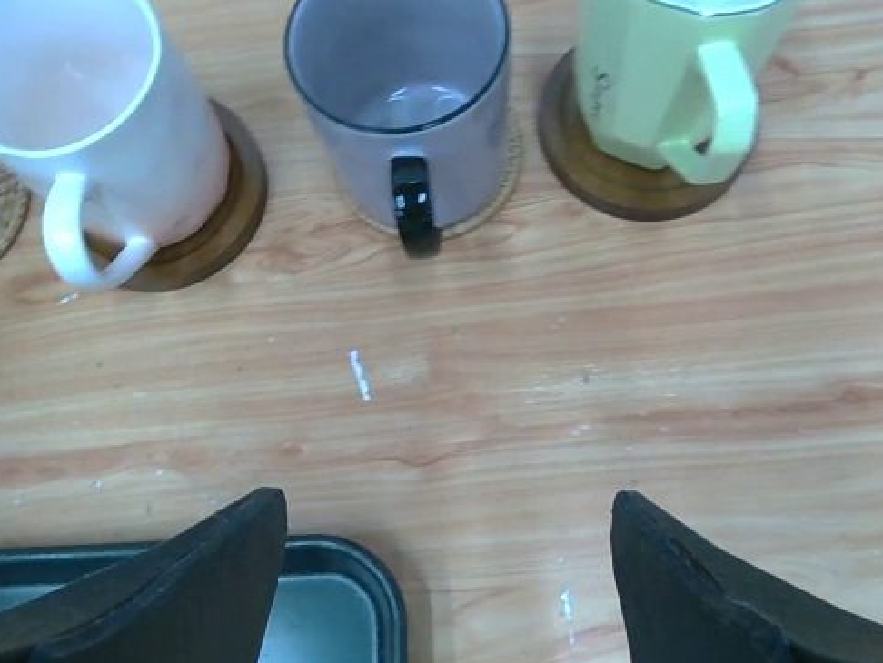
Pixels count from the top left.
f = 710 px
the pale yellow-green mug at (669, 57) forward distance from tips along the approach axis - 7.4 inches.
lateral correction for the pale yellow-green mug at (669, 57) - Right.
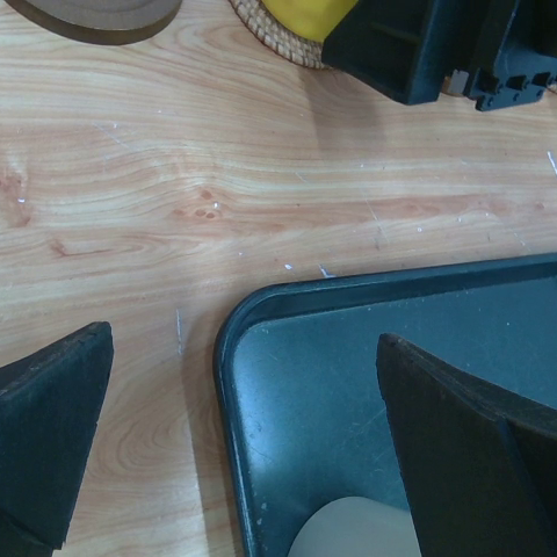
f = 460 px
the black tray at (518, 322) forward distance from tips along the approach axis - 4.0 inches.
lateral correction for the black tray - Right.
